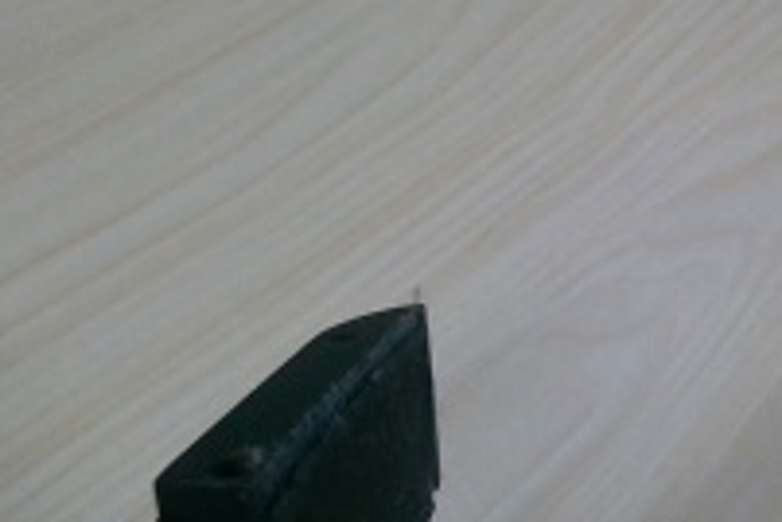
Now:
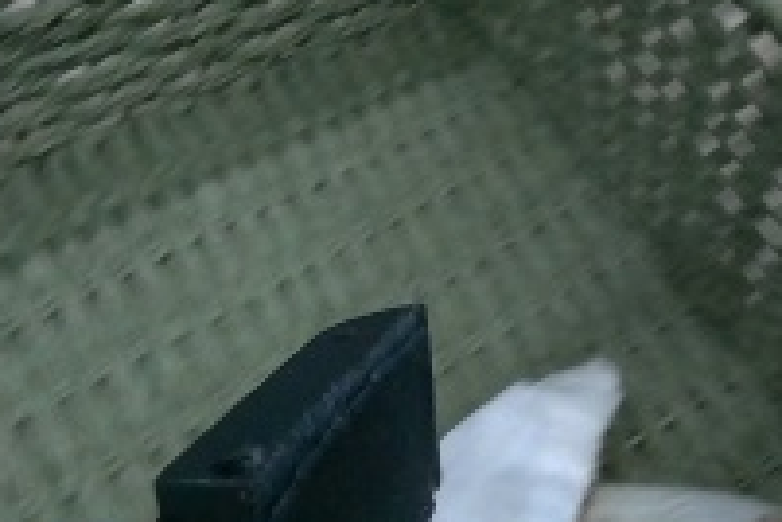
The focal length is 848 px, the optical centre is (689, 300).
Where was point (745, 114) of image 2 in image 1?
out of view
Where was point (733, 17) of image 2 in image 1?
out of view
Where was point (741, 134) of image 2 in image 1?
out of view
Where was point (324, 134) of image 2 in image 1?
out of view
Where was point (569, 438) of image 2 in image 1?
out of view
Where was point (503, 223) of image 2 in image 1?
out of view
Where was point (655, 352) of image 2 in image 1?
out of view
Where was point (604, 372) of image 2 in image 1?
out of view
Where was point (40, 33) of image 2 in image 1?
out of view
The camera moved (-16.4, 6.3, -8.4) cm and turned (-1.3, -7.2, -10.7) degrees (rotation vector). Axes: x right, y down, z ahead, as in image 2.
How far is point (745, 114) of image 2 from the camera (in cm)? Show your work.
Match in image 1: out of view, so can't triangulate
Depth by eye: about 18.4 cm
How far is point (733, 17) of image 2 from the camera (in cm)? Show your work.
Match in image 1: out of view, so can't triangulate
Depth by eye: about 16.8 cm
